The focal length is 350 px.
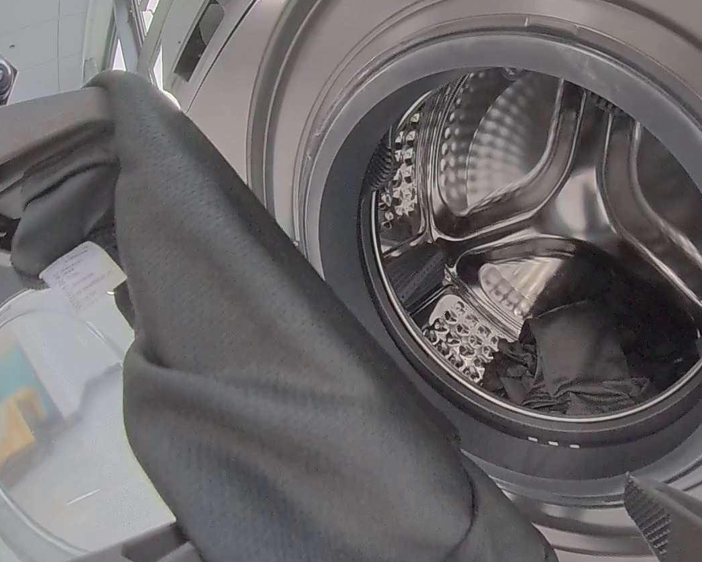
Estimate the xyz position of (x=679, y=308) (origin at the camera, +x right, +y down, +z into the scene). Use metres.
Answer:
(0.400, 0.030, 0.308)

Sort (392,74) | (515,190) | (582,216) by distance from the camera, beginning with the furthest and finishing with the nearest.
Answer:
(515,190) → (582,216) → (392,74)

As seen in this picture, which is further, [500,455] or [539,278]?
[539,278]

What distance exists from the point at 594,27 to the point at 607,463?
273 mm

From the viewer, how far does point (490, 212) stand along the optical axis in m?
0.477

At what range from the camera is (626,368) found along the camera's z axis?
27.6 cm

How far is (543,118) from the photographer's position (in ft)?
1.207

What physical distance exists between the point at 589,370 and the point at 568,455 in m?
0.113

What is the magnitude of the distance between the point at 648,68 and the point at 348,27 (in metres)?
0.162

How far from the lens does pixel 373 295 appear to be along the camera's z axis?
35.2 centimetres

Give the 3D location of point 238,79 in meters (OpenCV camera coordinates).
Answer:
(-0.097, -0.159, 0.268)

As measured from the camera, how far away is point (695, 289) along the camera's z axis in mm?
289

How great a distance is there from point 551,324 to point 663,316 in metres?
0.158

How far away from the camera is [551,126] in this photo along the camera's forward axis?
1.182 ft

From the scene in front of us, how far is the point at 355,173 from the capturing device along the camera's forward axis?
265mm

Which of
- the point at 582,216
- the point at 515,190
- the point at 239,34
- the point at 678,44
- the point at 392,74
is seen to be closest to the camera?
the point at 678,44

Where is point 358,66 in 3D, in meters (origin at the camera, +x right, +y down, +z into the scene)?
(-0.001, -0.125, 0.192)

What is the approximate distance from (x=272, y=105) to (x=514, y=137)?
0.315 metres

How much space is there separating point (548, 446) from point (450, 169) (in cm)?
41.1

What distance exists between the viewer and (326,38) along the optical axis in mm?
199

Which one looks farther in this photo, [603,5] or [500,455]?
[500,455]

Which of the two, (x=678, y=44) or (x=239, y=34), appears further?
(x=239, y=34)

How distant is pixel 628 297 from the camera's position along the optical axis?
34.4cm
